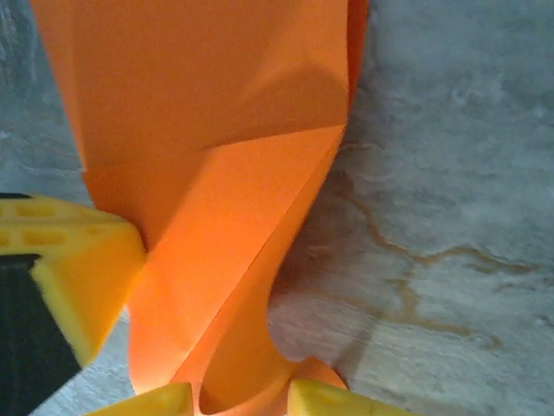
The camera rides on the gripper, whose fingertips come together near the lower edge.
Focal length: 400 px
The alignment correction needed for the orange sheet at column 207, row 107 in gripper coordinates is 1 cm to the left and 6 cm up.
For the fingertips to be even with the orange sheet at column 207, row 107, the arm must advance 3 cm.
